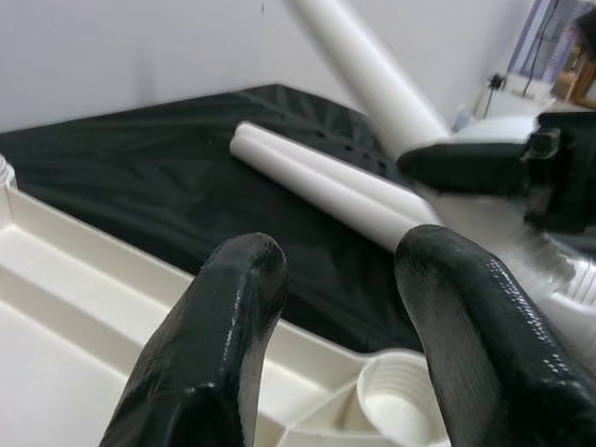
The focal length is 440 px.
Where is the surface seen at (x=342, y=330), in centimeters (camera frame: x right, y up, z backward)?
(2.7, -6.5, -26.6)

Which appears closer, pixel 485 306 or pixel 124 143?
pixel 485 306

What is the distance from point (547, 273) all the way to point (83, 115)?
456 mm

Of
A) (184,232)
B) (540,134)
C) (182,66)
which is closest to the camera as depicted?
(540,134)

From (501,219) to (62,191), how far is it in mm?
308

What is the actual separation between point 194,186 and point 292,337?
19.7cm

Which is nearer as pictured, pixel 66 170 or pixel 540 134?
pixel 540 134

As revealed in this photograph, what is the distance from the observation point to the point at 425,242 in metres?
0.087

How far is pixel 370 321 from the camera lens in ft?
0.903

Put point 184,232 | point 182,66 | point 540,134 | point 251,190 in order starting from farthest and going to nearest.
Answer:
point 182,66 > point 251,190 > point 184,232 > point 540,134

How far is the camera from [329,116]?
594 mm

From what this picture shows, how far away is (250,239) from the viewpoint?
3.54 inches

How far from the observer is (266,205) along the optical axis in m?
0.376

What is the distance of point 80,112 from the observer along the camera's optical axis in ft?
1.511

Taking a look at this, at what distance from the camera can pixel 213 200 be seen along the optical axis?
0.366m

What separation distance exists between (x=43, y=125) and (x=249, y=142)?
20.9 cm

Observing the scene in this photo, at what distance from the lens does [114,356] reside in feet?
0.707

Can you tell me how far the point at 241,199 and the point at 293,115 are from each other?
0.774 feet

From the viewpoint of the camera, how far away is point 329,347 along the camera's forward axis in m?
0.222

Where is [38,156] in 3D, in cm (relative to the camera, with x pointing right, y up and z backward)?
(-22.4, 5.8, -37.4)

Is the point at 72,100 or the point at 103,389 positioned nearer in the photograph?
the point at 103,389

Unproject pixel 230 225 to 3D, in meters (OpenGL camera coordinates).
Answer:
(-0.052, -0.001, -0.340)

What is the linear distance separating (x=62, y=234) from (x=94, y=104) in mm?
254
